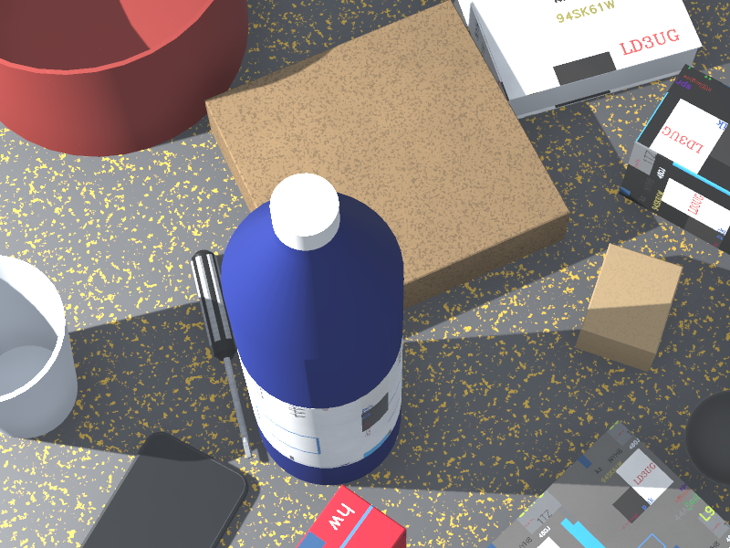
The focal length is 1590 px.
If I'm looking through this camera, how far away is the bottle at (318, 329) (centimeters)? 73.3
Is the box at (629, 307) less than 50 centimetres away from where the picture was taken? No
Would point (593, 75) be more than 200 centimetres from the camera in this shot? No
Looking at this photo, would you say point (250, 377) is nearer to the camera than the screwdriver at (218, 325)? Yes
is point (572, 344) further away than 200 centimetres from cam No
Compare the depth of point (67, 159) and point (293, 405); which is closer to the camera? point (293, 405)
